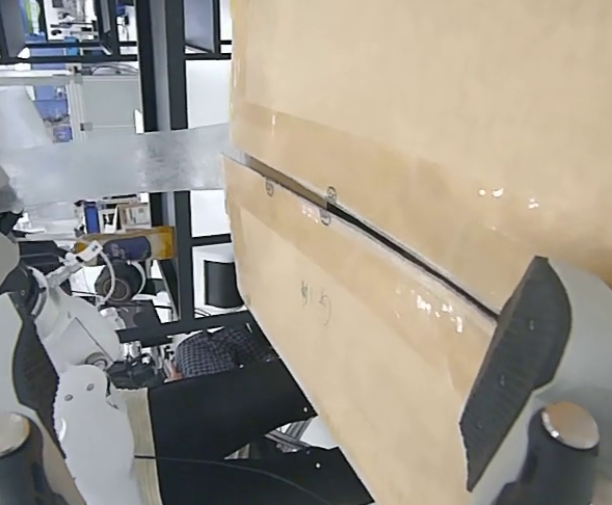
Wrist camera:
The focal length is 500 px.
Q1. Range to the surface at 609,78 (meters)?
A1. 0.094 meters

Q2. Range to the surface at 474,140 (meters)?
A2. 0.129 meters

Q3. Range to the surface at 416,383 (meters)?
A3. 0.170 meters

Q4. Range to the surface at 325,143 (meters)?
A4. 0.201 meters

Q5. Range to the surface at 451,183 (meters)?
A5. 0.139 meters

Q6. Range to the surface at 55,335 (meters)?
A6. 0.402 meters

